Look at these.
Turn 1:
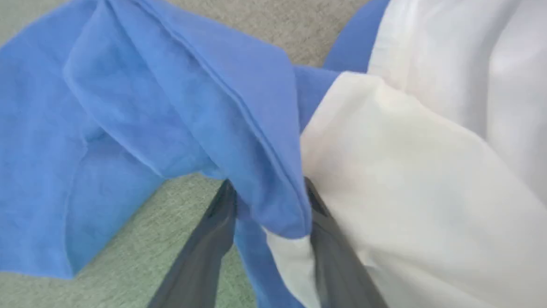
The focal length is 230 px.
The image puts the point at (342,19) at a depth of 11.1 cm.
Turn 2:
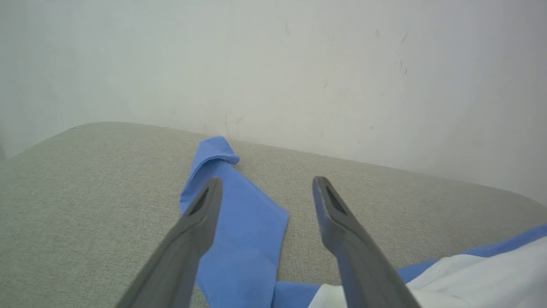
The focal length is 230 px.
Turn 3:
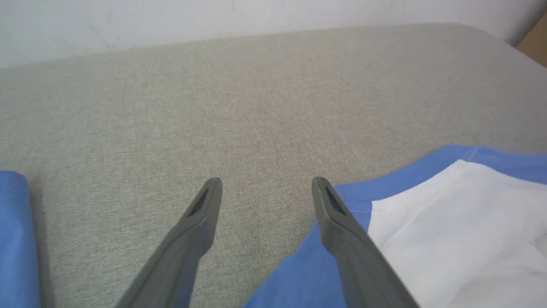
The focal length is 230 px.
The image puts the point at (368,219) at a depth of 17.6 cm.
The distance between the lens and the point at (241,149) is 21.1 cm.
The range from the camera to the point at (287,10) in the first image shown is 11.5 cm.
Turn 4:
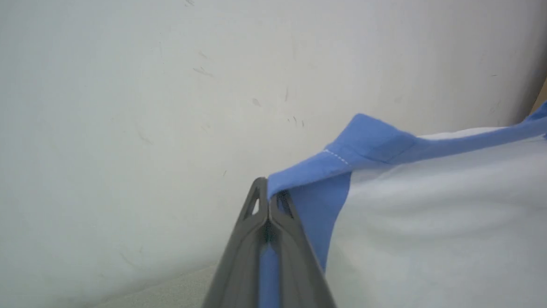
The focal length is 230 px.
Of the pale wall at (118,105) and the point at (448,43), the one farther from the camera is the point at (448,43).
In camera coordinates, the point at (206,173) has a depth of 45.7 cm.
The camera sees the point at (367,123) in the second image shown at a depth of 61.6 cm.
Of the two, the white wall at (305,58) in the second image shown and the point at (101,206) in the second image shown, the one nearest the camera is the point at (101,206) in the second image shown.
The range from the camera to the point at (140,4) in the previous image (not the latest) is 40.8 cm.
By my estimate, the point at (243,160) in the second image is 39.0 cm from the camera.
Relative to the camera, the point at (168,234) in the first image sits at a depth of 10.0 cm.
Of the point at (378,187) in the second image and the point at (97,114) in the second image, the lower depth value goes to the point at (378,187) in the second image.
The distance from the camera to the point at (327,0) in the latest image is 37.4 cm.
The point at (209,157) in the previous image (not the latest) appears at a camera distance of 20.3 cm.
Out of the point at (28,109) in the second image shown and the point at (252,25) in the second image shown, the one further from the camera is the point at (28,109) in the second image shown.
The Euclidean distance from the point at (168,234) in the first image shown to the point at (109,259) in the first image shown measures 2.9 cm.
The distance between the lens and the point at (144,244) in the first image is 10.0 cm.
